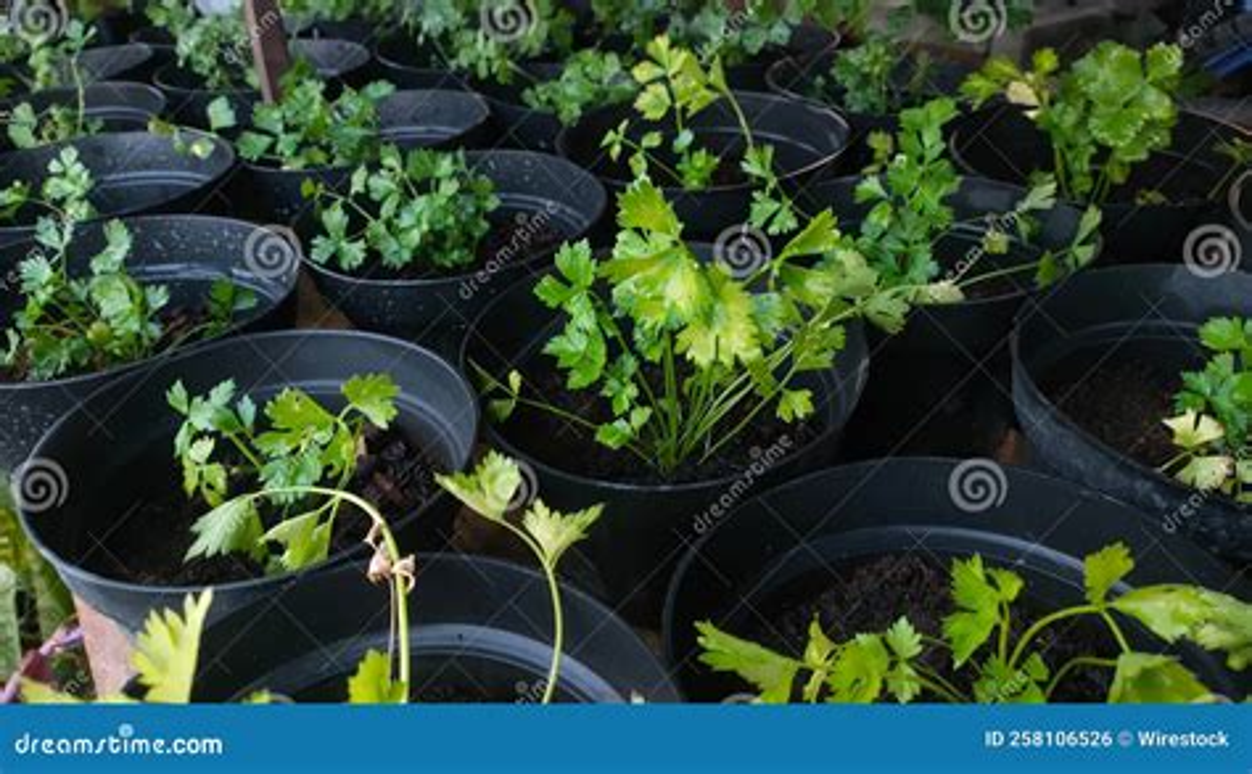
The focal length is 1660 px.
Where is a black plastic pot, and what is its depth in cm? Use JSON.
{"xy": [445, 630], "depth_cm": 84.5}
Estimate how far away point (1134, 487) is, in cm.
89.0
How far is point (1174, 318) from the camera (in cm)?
105.8
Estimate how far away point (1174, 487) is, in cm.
87.2
